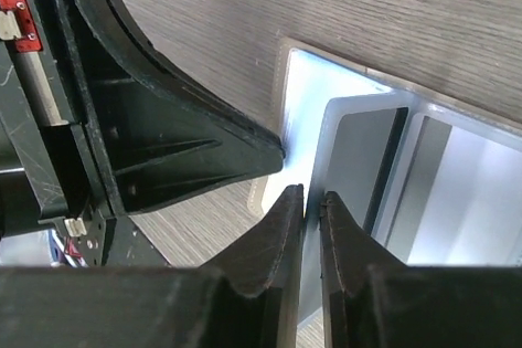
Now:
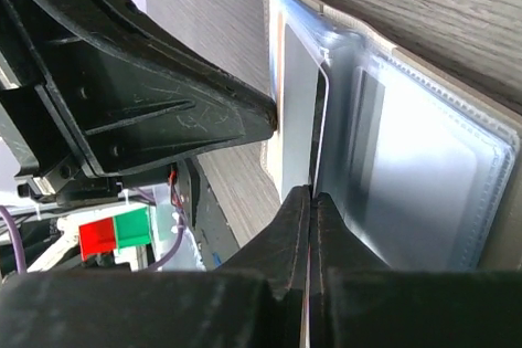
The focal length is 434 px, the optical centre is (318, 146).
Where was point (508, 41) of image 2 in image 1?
out of view
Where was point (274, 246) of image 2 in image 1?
on the gripper
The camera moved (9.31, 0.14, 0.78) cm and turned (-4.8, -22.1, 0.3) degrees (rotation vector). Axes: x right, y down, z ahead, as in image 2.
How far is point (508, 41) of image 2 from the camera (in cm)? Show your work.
Match in image 1: out of view, so can't triangulate
Estimated depth ≈ 9.4 cm
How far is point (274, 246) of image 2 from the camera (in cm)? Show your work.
Match in image 1: it moves with the camera, so can't triangulate
Estimated depth ≈ 9.2 cm
